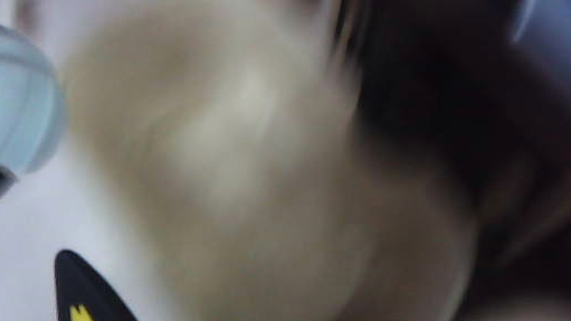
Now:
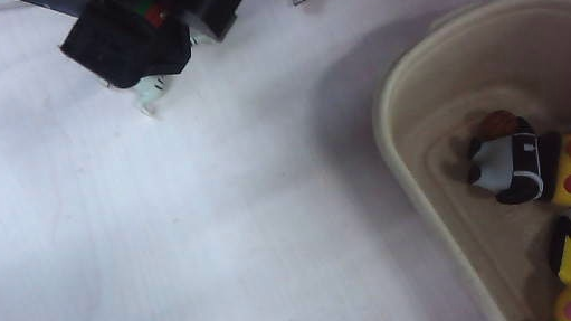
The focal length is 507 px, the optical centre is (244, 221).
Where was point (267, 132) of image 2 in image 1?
out of view
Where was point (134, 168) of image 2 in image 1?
out of view
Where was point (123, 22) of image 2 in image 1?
moved
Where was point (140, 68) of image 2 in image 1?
moved
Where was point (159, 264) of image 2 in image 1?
out of view
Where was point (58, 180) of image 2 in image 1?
out of view
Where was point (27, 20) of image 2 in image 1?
out of view
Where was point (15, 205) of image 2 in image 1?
out of view
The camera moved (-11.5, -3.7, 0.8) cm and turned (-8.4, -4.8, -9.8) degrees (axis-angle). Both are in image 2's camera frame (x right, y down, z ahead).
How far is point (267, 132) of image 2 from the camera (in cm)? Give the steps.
Match in image 1: out of view, so can't triangulate
Estimated depth ≈ 25.5 cm
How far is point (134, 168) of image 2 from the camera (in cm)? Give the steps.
Match in image 1: out of view, so can't triangulate
Estimated depth ≈ 25.5 cm
